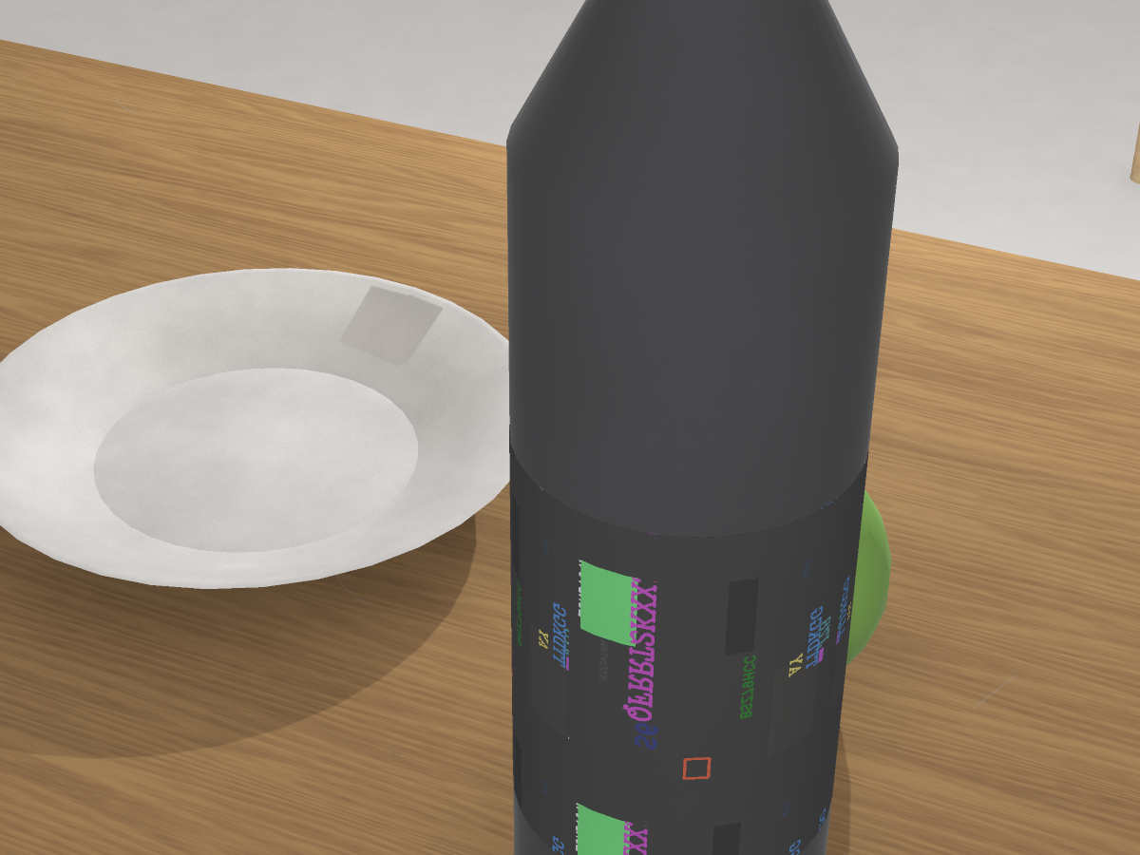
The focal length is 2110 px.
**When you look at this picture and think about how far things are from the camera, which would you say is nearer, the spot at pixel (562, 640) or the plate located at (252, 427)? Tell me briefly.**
The closer one is the spot at pixel (562, 640).

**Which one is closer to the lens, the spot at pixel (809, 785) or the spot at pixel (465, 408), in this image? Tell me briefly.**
Looks like the spot at pixel (809, 785).

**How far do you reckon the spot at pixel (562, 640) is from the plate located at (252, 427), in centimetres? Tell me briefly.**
roughly 29.9 cm

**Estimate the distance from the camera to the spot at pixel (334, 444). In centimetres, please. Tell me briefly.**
Close to 77.6 cm.

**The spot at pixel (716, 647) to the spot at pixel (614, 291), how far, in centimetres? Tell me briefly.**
Close to 9.8 cm.

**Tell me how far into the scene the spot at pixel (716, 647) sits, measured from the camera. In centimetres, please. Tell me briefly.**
Estimated at 49.9 cm.

